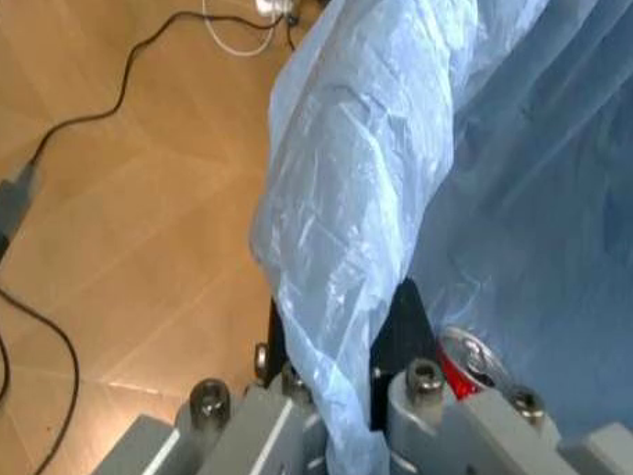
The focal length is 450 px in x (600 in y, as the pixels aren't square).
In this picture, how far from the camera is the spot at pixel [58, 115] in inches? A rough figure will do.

38

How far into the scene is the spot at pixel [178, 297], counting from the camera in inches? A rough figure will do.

35

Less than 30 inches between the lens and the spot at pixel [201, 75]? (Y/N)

N

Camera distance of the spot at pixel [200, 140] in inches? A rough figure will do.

41

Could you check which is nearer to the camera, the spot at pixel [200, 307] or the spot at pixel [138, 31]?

spot at pixel [200, 307]

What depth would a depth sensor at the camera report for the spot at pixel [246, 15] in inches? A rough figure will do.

47

